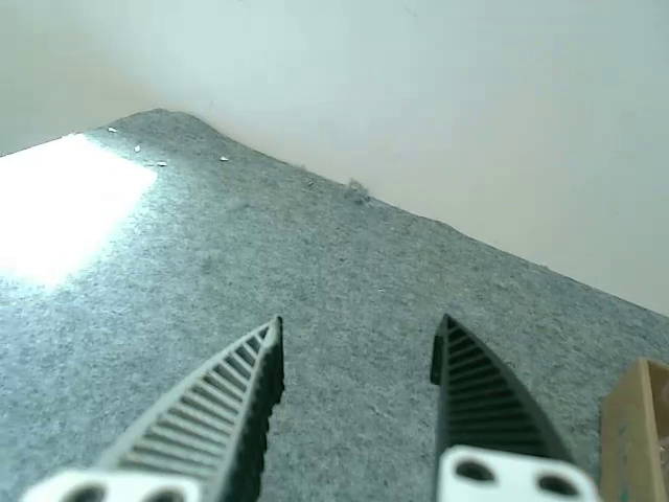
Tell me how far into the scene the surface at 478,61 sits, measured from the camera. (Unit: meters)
Looks like 0.442 m.

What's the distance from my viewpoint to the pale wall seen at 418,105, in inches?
Its depth is about 19.1 in.

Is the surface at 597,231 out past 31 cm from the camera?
Yep.

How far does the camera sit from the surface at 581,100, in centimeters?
I'd say 42.4 cm.

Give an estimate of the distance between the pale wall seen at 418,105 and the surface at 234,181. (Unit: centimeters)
I'd say 20.5 cm.

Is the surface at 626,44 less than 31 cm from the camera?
Nope.

